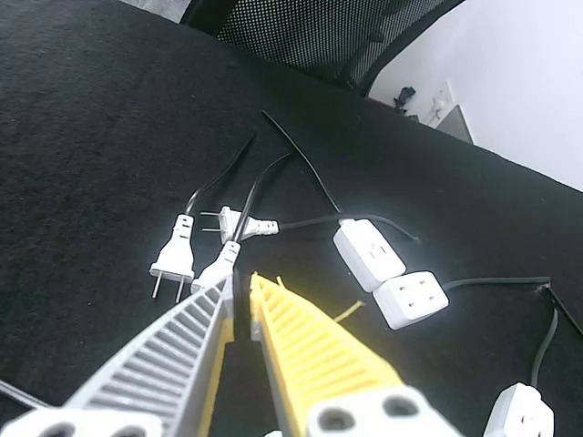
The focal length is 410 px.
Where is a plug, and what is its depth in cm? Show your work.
Location: (414, 296)
Edge pixels: (400, 277), (421, 318)
Size in the image = √((421 - 400)² + (318 - 277)²) = 46 px
Physical size ≈ 2.9 cm
Distance from the camera = focal length × physical size / size in the image = 410 × 2.9 / 46 = 25.8 cm
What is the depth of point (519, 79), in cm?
83.8
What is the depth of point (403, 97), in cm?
118.0
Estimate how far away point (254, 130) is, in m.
0.34
